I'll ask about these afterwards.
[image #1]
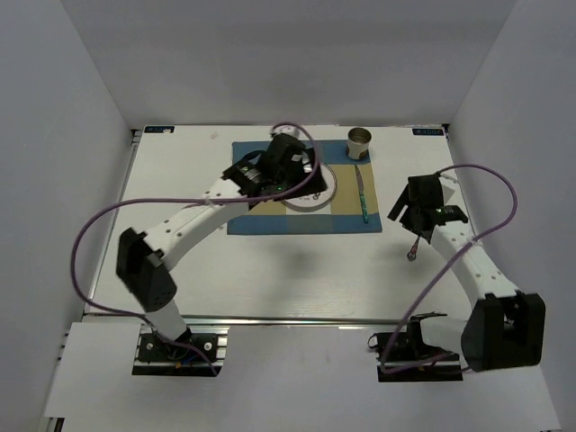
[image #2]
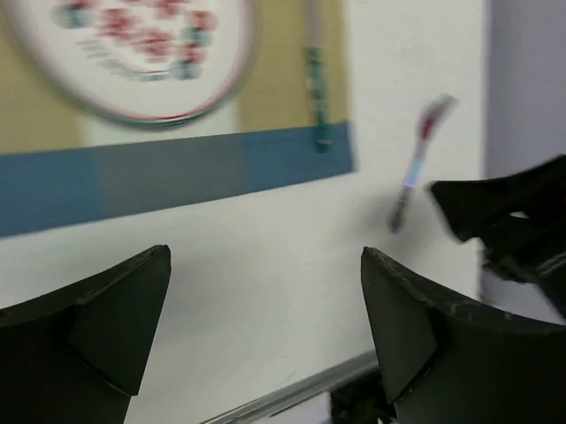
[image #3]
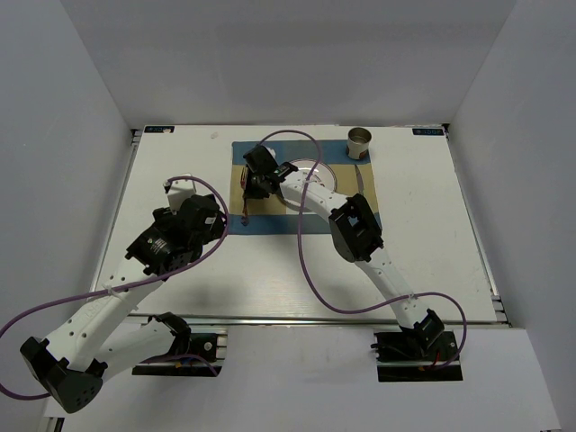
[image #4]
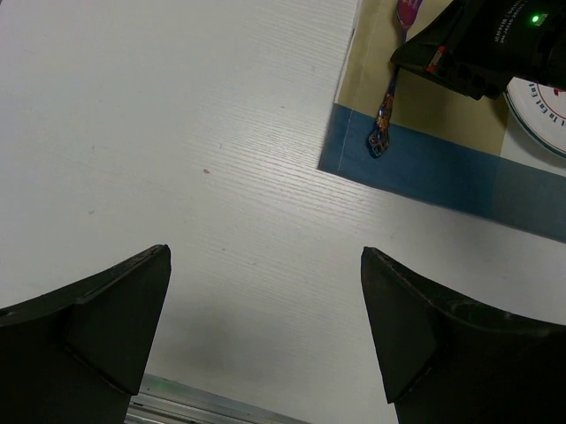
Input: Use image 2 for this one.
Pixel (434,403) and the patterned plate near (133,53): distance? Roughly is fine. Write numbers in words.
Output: Three hundred thirty-five millimetres.
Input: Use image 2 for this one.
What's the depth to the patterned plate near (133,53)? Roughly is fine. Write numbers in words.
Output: Three hundred four millimetres.
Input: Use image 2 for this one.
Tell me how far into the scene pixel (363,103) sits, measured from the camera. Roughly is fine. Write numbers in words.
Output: Four hundred thirty-four millimetres.
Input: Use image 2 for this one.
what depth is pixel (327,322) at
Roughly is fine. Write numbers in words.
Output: Four hundred fifty-nine millimetres.
